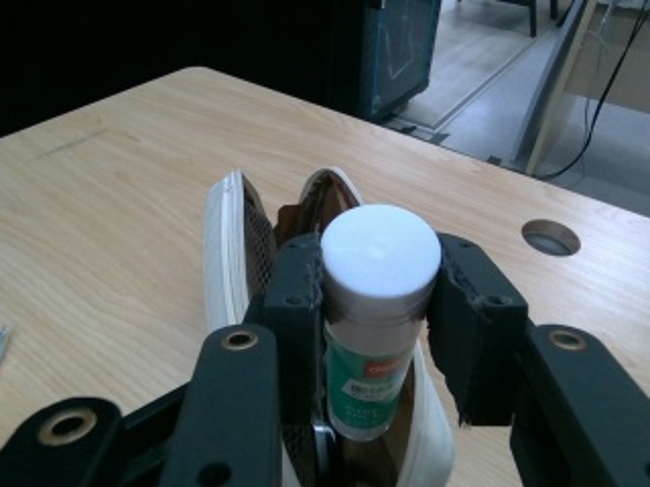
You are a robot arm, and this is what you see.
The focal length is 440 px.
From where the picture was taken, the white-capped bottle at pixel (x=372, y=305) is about 0.087 m away.
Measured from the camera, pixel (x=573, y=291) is 0.333 m away.
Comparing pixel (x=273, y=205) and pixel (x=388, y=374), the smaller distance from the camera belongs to pixel (x=388, y=374).
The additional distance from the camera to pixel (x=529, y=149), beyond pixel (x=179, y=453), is 1.559 m.
